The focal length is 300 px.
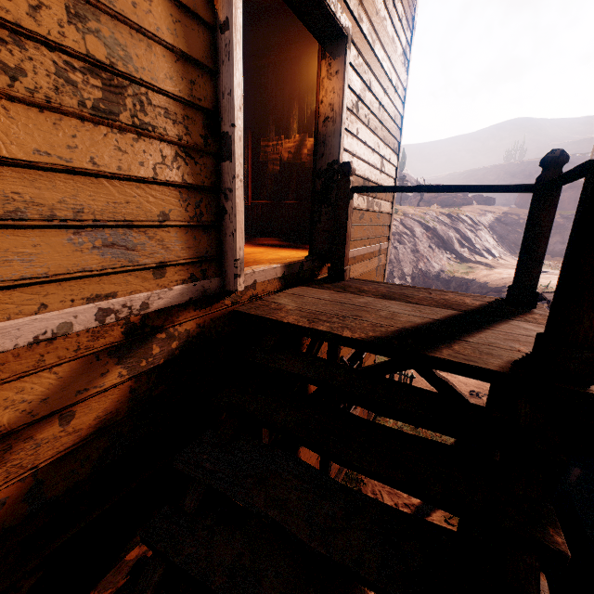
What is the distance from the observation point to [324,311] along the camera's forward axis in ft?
6.88

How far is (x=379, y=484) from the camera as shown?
20.9 feet

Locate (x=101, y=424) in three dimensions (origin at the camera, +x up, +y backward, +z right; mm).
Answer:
(-629, -1463, -962)

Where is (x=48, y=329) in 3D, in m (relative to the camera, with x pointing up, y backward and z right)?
(-0.13, -1.20, -1.01)

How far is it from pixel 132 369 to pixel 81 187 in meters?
0.90

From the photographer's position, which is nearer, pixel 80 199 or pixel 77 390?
pixel 80 199

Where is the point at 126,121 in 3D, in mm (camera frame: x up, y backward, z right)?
(793, -1339, -768)

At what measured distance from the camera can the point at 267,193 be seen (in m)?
7.25

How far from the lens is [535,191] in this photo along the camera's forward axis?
2244 mm

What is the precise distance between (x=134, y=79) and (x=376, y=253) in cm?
462

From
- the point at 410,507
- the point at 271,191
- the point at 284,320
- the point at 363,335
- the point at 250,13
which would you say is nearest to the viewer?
the point at 363,335

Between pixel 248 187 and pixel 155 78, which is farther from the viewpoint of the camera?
pixel 248 187

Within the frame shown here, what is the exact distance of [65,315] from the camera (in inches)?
49.1

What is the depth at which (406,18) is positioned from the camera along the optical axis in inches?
187

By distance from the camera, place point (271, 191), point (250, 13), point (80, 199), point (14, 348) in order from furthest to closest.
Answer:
point (271, 191), point (250, 13), point (80, 199), point (14, 348)

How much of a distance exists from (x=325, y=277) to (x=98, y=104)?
246 cm

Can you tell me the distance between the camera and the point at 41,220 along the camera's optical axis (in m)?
1.13

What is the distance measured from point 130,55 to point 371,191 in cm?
213

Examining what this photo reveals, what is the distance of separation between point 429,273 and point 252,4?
71.9 feet

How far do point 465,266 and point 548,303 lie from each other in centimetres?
1826

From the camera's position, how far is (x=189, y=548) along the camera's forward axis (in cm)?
130

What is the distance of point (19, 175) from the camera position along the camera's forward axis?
1069 millimetres
